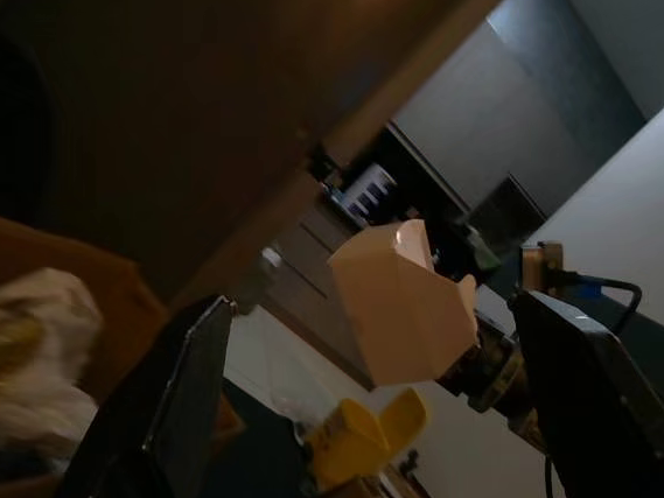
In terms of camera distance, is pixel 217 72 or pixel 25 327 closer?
pixel 25 327

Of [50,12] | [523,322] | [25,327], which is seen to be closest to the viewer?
[523,322]

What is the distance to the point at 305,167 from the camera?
862 millimetres

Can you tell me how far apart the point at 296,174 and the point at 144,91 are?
287 mm

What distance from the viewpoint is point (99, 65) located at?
30.44 inches

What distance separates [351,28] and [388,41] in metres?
0.068

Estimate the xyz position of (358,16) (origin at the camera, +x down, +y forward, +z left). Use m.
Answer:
(-0.405, 0.824, -0.048)

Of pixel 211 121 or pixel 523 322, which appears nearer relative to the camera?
pixel 523 322

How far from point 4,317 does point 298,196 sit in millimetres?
522

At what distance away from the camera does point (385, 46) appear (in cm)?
83.9

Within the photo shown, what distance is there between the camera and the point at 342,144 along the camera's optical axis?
2.827 feet

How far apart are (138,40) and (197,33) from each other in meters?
0.096

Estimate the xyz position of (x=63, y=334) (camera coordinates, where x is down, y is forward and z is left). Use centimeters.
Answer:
(8.5, 47.9, 26.8)

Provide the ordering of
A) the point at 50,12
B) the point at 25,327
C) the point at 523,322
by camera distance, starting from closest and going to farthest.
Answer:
the point at 523,322, the point at 25,327, the point at 50,12

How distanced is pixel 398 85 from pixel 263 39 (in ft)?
0.814

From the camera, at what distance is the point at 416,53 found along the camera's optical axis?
838mm

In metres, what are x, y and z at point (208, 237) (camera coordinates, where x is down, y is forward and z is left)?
(-0.021, 0.853, 0.219)

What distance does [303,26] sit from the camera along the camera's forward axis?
813 millimetres

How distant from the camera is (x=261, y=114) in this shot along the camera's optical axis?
2.715ft

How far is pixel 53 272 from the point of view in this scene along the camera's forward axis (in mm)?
504

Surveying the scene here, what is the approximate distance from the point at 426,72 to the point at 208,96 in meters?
0.385

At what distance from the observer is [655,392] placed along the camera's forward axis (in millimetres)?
70

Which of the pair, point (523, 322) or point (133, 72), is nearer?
point (523, 322)
